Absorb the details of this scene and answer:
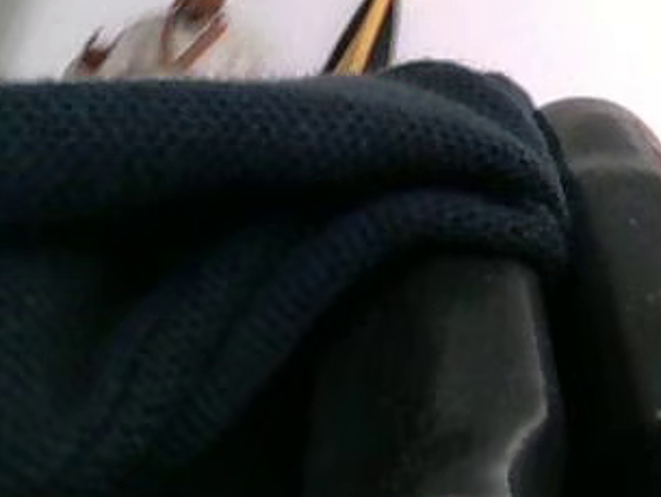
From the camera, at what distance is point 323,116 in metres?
0.060

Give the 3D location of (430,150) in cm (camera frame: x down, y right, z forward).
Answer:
(-0.7, 0.7, 6.1)

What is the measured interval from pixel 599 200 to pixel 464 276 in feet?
0.051

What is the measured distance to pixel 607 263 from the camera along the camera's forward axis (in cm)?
6.3

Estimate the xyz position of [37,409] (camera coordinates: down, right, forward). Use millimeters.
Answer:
(10, -19, 58)

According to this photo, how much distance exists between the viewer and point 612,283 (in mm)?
62

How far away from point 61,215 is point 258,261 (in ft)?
0.043

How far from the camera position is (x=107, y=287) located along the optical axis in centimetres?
6.1

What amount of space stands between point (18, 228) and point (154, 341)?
0.011m

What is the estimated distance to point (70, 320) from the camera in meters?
0.060

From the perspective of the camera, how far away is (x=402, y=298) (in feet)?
0.197

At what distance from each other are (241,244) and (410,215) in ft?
0.038

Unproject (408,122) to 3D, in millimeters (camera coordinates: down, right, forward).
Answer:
(-9, 6, 61)

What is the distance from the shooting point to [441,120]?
0.205ft

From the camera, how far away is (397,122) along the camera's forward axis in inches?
2.41

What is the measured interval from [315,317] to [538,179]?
19 millimetres

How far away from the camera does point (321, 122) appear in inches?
2.37
